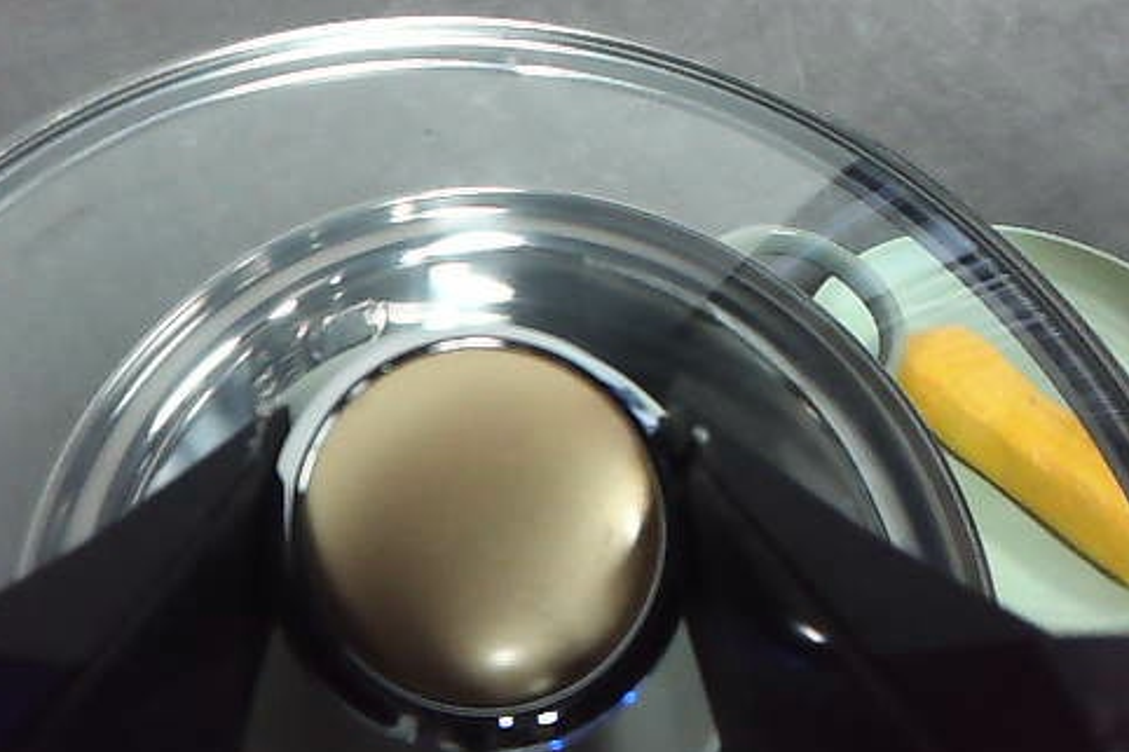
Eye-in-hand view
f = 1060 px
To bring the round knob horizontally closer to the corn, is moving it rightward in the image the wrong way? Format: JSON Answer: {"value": "no"}
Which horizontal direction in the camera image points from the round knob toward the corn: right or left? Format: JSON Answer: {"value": "right"}
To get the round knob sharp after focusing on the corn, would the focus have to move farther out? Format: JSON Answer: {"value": "no"}
